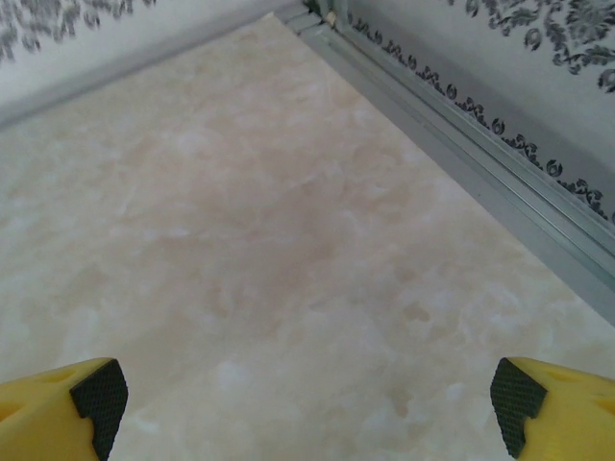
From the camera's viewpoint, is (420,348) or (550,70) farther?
(550,70)

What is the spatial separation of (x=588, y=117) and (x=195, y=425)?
30.5 cm

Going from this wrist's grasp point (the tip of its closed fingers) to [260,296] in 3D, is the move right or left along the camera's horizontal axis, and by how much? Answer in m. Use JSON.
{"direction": "left", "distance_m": 0.029}

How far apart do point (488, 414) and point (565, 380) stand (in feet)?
0.403

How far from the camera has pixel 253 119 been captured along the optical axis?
317 millimetres

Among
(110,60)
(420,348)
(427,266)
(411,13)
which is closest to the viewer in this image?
(420,348)

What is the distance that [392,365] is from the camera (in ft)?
0.650

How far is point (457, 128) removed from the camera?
0.291m

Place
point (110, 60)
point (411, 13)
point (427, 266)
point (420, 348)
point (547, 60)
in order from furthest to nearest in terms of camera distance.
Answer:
point (110, 60) → point (411, 13) → point (547, 60) → point (427, 266) → point (420, 348)

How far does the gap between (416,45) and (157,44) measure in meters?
0.273

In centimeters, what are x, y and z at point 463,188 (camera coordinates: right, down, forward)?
(10.4, -3.1, 25.2)

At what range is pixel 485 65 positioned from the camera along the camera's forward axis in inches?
11.85

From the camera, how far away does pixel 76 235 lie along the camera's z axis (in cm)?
27.3

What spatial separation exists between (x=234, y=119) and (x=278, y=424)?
238 mm

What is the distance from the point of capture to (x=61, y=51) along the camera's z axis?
37.0 cm

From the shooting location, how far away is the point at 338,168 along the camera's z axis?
27.6 cm

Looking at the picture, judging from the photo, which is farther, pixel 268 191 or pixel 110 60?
pixel 110 60

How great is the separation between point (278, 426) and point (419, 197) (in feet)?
0.539

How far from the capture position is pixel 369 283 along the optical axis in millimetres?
225

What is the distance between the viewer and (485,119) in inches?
12.68

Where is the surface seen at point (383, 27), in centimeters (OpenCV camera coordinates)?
(7.9, -21.4, 38.8)

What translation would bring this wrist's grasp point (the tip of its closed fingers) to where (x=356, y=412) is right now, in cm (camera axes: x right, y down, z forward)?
(2.4, 5.4, 9.5)

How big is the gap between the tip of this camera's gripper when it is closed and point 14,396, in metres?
0.060

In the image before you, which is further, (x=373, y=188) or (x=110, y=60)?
(x=110, y=60)

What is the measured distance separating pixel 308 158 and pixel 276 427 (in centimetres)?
18.2

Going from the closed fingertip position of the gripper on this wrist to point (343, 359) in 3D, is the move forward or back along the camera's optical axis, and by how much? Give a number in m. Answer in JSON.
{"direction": "forward", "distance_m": 0.110}

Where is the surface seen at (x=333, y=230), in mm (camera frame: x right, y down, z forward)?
(17, -2, 248)
